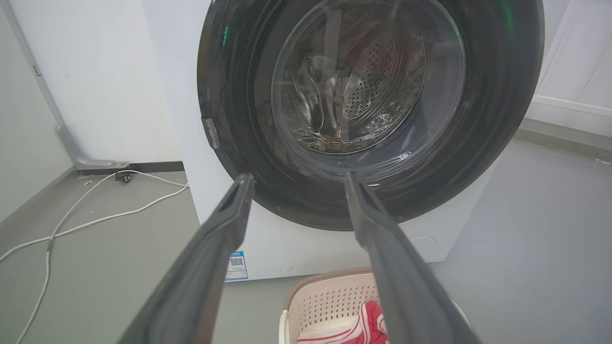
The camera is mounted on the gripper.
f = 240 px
Q: Can you estimate how far the spot at (283,92) is from the spot at (435,248)?
Options: 0.569 m | 1.524 m | 0.931 m
A: 0.569 m
Q: Give the depth of the spot at (476,175) relative to the camera.
Options: 0.189 m | 0.427 m | 0.126 m | 0.284 m
A: 0.427 m
Q: Estimate the camera's range to the spot at (364,13).
Options: 0.176 m | 0.336 m | 0.643 m
A: 0.336 m
